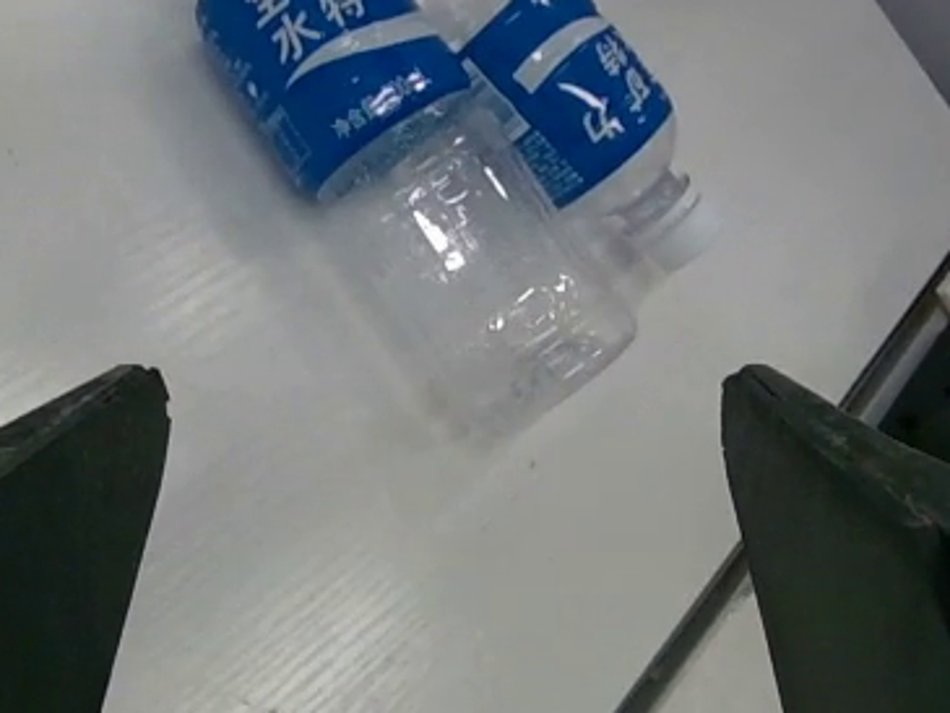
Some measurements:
the blue-labelled bottle at <339, 71> L/R: left
